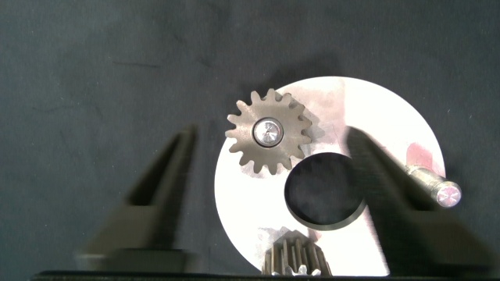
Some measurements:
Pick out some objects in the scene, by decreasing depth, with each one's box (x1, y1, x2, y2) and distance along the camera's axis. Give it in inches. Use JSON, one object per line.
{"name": "white round plate", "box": [215, 76, 445, 276], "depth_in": 6.3}
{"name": "metal gear", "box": [261, 230, 331, 276], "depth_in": 5.9}
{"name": "metal pin", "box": [407, 165, 462, 208], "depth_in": 4.9}
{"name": "metal pin", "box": [253, 118, 284, 147], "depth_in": 4.7}
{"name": "metal gear", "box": [226, 89, 312, 175], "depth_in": 4.7}

